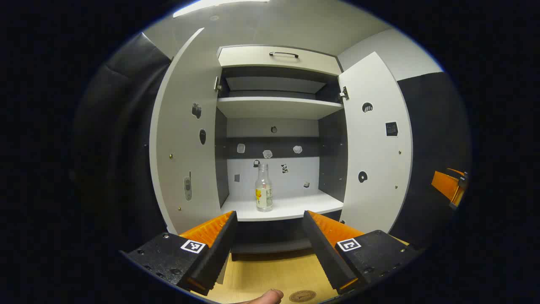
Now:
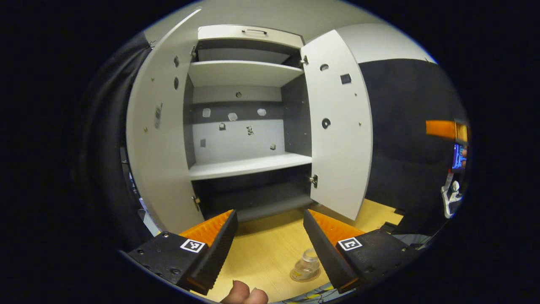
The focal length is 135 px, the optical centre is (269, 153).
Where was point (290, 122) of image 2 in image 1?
[326, 160]
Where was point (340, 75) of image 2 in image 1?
[386, 122]
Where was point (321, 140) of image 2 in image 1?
[355, 191]
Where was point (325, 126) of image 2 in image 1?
[361, 180]
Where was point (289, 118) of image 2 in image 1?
[326, 155]
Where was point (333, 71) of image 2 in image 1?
[377, 114]
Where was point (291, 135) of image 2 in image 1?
[326, 175]
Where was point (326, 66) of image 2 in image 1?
[370, 107]
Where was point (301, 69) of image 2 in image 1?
[340, 104]
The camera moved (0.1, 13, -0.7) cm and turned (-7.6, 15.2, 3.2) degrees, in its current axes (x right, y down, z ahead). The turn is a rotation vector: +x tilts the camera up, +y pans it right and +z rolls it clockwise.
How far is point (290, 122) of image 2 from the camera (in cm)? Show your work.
Match in image 1: (326, 160)
Lens distortion: too large to triangulate
Depth ≈ 67.0 cm
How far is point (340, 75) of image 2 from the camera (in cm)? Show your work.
Match in image 1: (386, 122)
Lens distortion: too large to triangulate
Depth ≈ 30.5 cm
